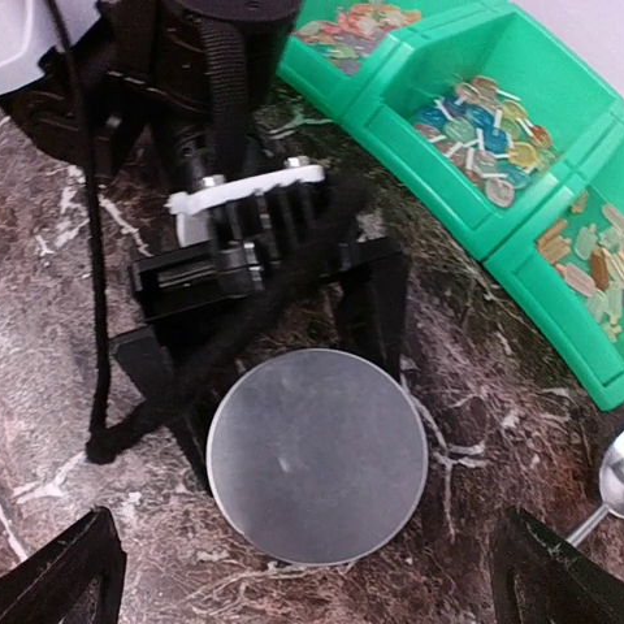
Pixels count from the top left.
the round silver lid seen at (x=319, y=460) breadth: 8.2 cm
